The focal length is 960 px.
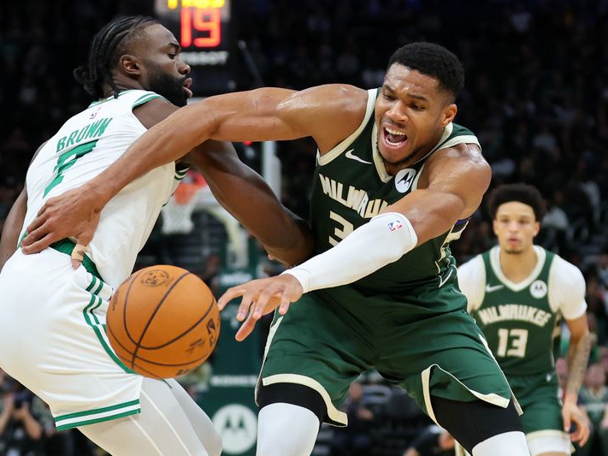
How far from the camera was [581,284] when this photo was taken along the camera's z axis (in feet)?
19.2

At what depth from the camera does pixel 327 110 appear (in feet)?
12.4

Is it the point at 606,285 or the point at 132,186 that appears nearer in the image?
the point at 132,186

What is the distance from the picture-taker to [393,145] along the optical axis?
3.75 meters

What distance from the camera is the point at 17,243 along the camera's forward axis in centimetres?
378

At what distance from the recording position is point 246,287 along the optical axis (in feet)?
9.85

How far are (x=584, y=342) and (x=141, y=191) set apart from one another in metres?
3.38

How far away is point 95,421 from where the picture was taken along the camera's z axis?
3386 mm

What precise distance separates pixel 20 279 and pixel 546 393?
3523 millimetres

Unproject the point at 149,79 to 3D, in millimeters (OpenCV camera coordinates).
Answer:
(-637, -609, 3951)

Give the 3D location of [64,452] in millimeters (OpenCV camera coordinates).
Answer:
(-2511, 2350, 10064)

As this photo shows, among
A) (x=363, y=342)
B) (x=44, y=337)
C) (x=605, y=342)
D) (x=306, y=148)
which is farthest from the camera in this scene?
(x=306, y=148)

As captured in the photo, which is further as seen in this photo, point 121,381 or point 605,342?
point 605,342

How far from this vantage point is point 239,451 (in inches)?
337

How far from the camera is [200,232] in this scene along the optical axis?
11.3 meters

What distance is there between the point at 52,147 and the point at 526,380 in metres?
3.37

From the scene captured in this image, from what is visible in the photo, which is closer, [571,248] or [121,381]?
[121,381]

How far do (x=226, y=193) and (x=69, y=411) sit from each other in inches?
44.2

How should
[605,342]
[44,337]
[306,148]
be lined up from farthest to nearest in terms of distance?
[306,148], [605,342], [44,337]

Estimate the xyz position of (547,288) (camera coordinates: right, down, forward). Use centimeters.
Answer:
(149, 37, 588)

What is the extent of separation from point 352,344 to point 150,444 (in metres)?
0.99

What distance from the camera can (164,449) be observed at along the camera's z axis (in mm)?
3411

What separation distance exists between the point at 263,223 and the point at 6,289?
1.13 m
